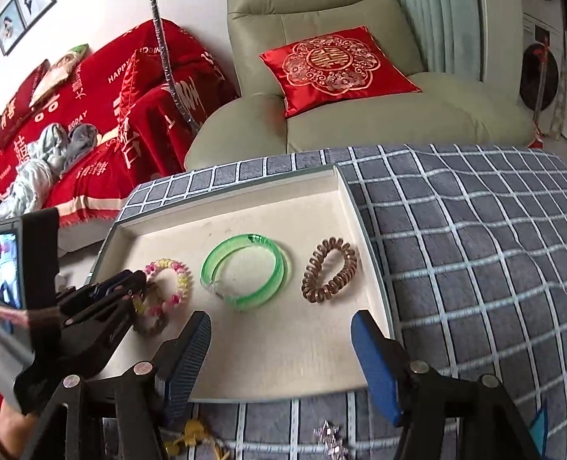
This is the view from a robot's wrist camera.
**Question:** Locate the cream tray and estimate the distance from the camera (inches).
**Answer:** 321,355, 6.8 in

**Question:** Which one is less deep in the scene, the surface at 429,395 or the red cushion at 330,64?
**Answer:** surface at 429,395

